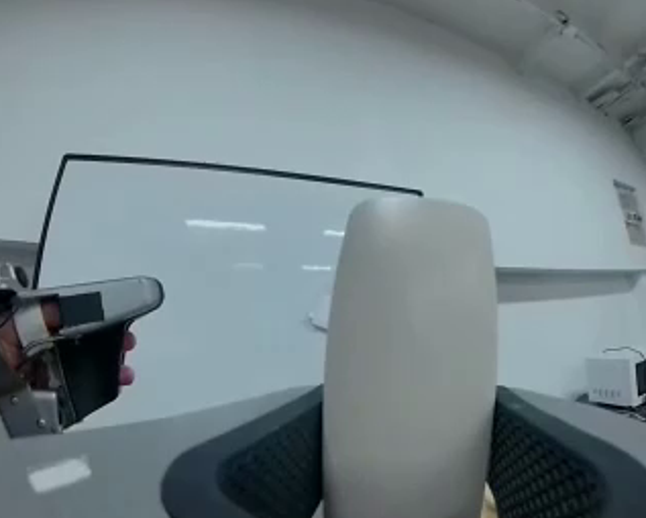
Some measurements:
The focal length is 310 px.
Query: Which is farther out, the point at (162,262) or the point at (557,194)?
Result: The point at (557,194).
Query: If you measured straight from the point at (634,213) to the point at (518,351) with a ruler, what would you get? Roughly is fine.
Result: About 1.8 m.
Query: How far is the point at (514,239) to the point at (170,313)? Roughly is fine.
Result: About 1.5 m.
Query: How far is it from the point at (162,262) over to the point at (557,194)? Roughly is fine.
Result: About 2.0 m.
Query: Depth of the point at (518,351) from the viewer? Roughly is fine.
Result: About 1.3 m.
